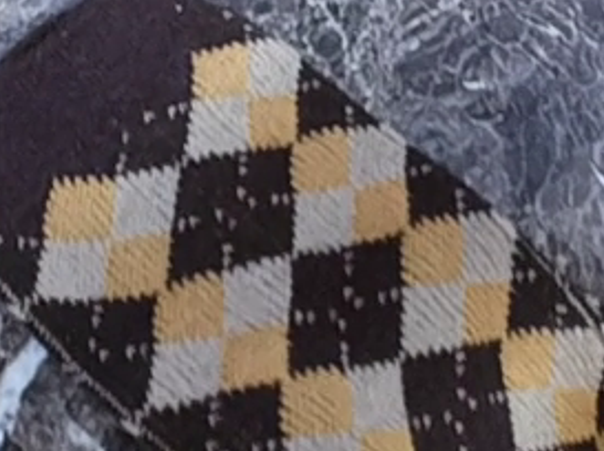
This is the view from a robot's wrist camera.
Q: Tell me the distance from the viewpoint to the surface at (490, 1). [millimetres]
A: 186 millimetres
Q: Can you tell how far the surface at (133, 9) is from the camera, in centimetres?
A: 14.9 centimetres
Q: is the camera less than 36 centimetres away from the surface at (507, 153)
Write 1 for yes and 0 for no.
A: 1
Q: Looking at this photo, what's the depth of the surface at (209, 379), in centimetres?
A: 12.5 centimetres
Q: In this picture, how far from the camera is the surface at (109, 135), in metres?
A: 0.138 metres
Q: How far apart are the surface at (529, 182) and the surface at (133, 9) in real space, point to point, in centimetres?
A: 9.7 centimetres
